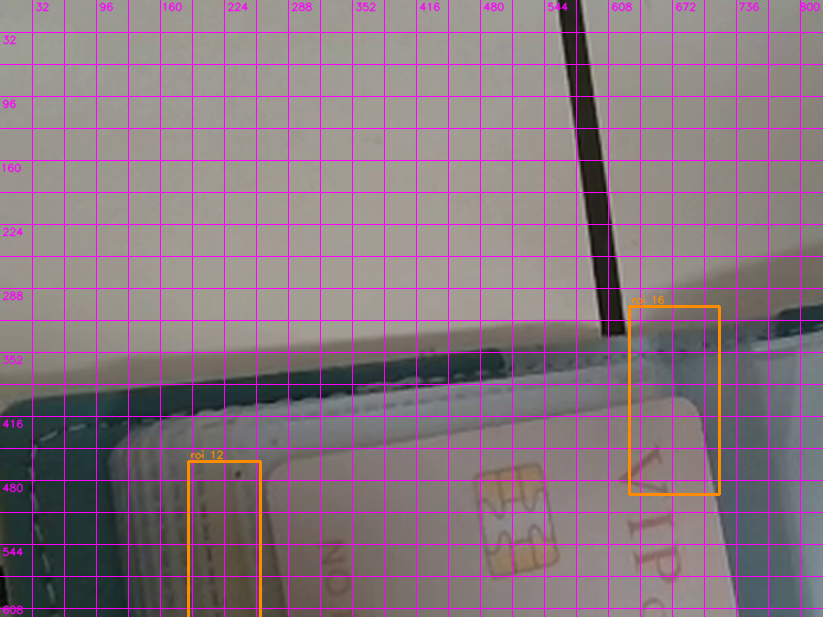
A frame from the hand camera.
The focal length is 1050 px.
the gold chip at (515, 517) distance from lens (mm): 114
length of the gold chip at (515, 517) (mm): 11
